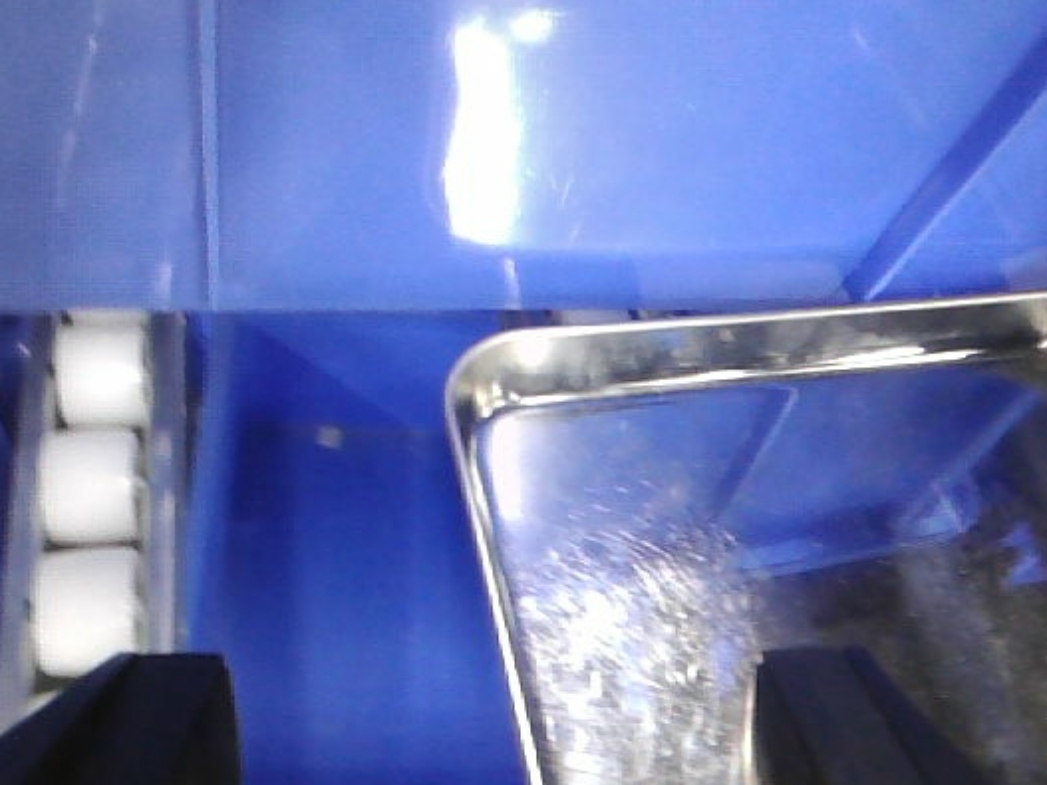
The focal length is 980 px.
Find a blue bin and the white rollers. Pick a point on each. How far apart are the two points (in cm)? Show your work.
Blue bin: at (346, 591), depth ≈ 81.1 cm
White rollers: at (92, 487), depth ≈ 28.3 cm
Gap across the image ≈ 11.8 cm
Depth gap = 81.1 − 28.3 = 52.8 cm
Total distance = √(gap across the image² + depth gap²) = √(11.8² + 52.8²) = 54.1 cm
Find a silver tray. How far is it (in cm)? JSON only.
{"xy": [763, 338], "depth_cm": 31.6}
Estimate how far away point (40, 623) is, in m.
0.284
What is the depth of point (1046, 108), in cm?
26.5
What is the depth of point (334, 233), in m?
0.278
